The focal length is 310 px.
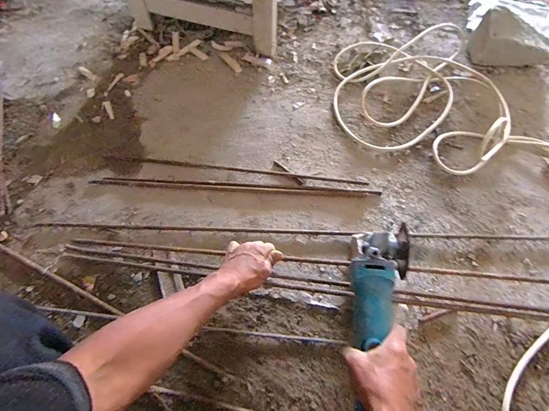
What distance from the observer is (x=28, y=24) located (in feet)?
3.47

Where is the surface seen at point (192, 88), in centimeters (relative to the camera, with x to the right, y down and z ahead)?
(-23.4, -33.5, 89.4)

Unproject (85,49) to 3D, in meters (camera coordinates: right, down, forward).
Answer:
(-0.587, -0.486, 0.968)

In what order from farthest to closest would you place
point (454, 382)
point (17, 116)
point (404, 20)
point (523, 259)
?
point (404, 20)
point (17, 116)
point (523, 259)
point (454, 382)

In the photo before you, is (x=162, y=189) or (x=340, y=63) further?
(x=340, y=63)

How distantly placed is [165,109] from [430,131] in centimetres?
70.5

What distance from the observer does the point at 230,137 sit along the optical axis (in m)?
0.79

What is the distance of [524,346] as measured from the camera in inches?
22.46

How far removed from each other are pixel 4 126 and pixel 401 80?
1.07m

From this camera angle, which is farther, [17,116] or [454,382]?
[17,116]

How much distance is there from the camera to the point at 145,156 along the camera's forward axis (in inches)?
30.90

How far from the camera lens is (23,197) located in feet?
2.42

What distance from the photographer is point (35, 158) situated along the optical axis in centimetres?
79.8

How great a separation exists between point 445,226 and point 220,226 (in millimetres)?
495

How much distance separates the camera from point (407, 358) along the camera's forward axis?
407 millimetres

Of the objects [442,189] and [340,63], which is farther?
[340,63]

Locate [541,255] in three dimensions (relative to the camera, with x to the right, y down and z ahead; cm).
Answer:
(55.5, 10.4, 64.6)

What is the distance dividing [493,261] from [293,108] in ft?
1.91

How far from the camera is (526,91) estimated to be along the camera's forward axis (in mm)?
852

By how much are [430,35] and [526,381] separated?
92.4 cm

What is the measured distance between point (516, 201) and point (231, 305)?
674mm

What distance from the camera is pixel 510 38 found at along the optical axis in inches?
31.94

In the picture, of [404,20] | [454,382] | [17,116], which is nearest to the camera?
[454,382]
